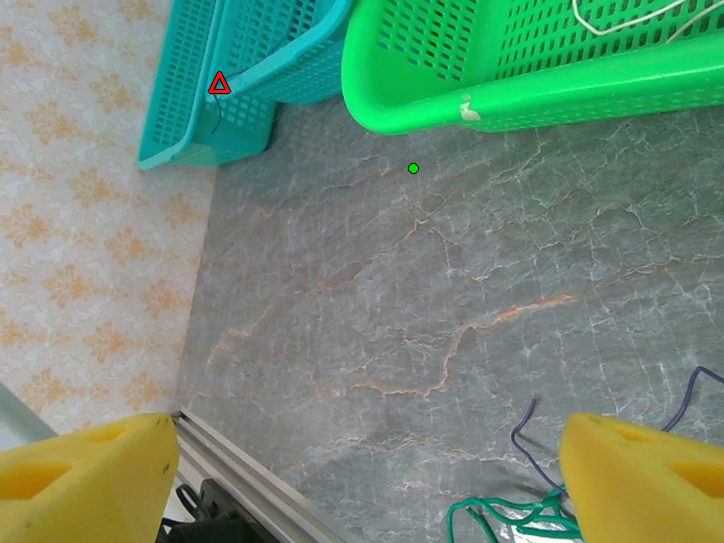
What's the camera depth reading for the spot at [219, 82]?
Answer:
46.2 cm
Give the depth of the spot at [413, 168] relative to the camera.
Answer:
35.6 cm
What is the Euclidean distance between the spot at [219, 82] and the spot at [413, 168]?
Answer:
24.7 cm
